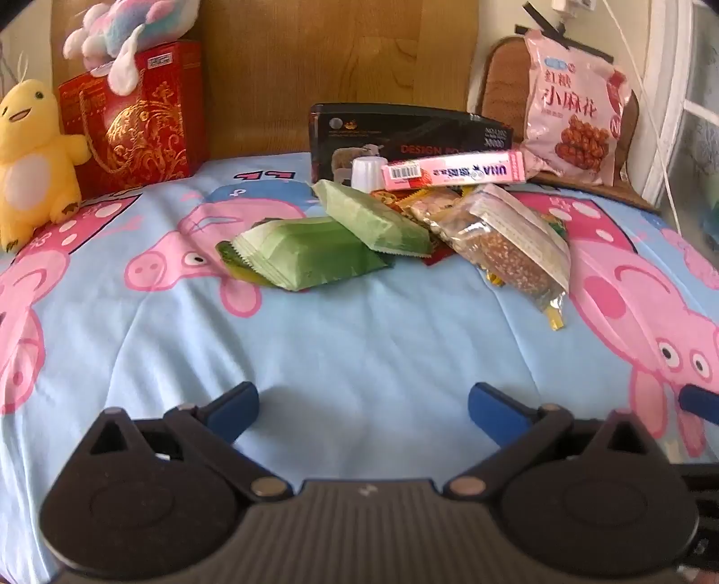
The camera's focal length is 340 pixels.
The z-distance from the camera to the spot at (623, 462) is 5.4 centimeters.
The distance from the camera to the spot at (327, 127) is 26.4 centimeters.
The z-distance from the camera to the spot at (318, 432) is 13.4 centimeters.
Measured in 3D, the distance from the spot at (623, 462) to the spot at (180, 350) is 18.9 centimeters.
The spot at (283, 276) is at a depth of 17.2 centimeters.
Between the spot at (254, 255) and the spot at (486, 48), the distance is 48.7 centimeters.
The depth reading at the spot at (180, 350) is 15.7 centimeters.
